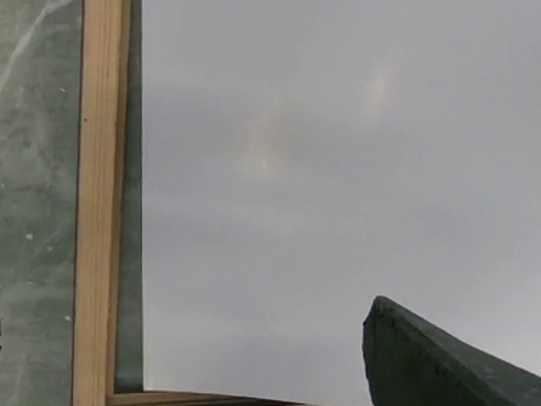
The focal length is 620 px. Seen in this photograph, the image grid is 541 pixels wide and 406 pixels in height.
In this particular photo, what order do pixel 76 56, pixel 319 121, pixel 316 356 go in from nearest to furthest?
pixel 76 56, pixel 319 121, pixel 316 356

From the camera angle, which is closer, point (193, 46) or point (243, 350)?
point (193, 46)

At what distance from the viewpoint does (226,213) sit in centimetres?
30.7

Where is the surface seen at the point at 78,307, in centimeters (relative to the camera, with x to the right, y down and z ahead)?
(-8.6, 4.7, 26.7)

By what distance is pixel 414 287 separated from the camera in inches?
13.48

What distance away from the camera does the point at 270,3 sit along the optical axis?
0.295 m

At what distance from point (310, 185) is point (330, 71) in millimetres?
57

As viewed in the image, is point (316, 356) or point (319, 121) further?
point (316, 356)

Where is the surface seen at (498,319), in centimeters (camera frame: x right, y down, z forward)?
(12.7, 6.6, 36.0)

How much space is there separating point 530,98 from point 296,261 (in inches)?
6.04

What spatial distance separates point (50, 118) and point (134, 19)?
0.058 meters

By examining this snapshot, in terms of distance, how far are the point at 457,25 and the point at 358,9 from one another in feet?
0.182

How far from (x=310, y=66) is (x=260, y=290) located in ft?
0.376

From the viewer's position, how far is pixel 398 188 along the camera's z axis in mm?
334

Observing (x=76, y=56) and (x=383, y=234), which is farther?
(x=383, y=234)

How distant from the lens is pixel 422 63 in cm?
32.6

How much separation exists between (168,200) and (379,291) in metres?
0.126

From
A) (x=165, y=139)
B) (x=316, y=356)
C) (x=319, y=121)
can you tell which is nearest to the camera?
(x=165, y=139)

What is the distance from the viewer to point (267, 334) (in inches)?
12.83

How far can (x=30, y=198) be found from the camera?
0.895ft

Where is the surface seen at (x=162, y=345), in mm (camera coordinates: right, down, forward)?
(-55, 72, 308)

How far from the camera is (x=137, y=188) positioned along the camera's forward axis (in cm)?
29.0

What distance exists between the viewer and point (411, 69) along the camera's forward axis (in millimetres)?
324
